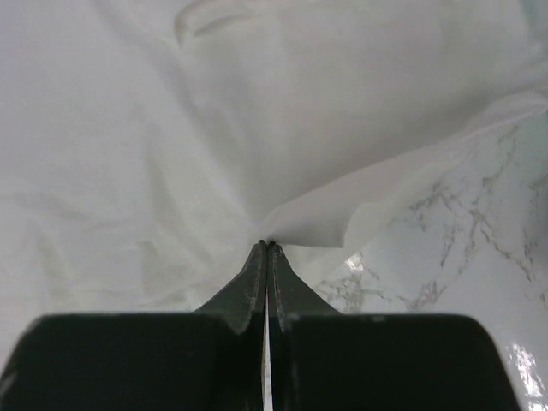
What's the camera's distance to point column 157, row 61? 18.0 cm
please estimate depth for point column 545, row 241 19.1 cm
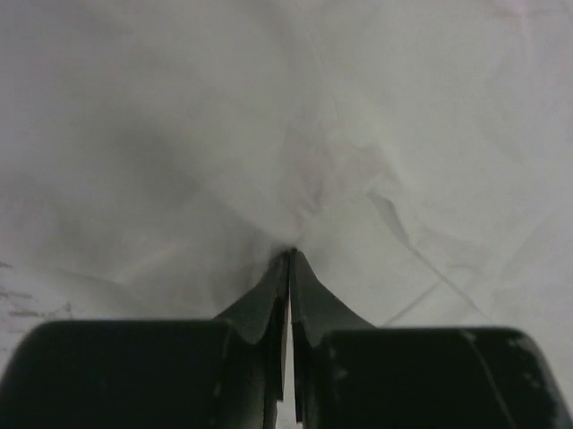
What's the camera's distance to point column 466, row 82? 14.1 cm
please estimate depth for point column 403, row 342 3.3 cm
